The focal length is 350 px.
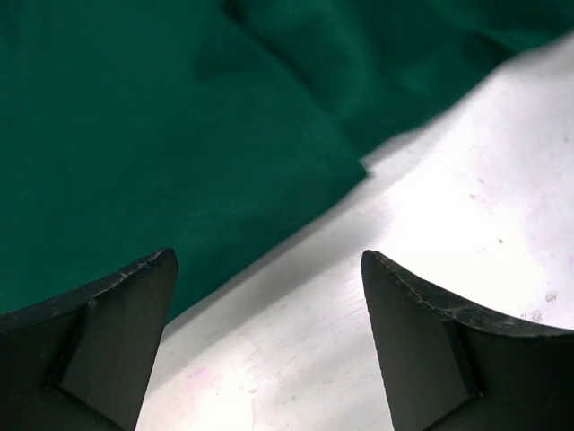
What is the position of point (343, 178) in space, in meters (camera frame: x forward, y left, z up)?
(0.179, -0.032, 0.021)

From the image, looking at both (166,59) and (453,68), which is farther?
(166,59)

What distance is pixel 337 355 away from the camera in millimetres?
258

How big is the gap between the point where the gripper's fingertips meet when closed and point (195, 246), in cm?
6.4

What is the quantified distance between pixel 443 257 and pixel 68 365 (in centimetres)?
22.6

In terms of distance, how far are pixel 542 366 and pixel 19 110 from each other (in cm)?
31.4

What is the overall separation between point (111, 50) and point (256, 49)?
113 millimetres

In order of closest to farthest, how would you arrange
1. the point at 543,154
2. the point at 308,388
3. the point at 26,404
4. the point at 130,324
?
the point at 26,404 < the point at 130,324 < the point at 543,154 < the point at 308,388

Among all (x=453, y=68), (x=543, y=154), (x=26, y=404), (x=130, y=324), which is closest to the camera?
(x=26, y=404)

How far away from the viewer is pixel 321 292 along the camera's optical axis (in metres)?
0.26

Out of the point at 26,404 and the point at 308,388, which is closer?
the point at 26,404

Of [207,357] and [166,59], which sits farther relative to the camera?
[207,357]

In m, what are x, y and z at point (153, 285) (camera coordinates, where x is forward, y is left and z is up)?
(0.125, 0.045, -0.024)

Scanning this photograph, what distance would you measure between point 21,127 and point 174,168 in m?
0.12

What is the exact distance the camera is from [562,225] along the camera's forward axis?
223 mm

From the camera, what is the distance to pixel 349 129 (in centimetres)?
17.7

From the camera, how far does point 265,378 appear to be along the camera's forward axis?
271 millimetres

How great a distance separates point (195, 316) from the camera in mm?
276

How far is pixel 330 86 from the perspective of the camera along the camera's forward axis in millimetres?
177

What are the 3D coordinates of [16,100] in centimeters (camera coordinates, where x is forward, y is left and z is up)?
(24.8, 18.8, 8.5)

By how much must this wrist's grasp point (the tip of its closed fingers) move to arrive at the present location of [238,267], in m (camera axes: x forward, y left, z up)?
(0.058, 0.019, -0.011)

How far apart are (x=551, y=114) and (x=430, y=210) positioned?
3.66 inches

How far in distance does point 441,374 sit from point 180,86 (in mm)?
221

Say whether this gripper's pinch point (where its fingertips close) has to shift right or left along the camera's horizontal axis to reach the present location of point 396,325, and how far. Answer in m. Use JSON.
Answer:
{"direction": "right", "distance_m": 0.040}

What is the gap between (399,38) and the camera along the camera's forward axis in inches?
7.66

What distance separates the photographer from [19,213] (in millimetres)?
248

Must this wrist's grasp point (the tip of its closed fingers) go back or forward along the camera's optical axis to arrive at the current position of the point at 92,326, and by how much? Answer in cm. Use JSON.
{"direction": "back", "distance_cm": 6.4}
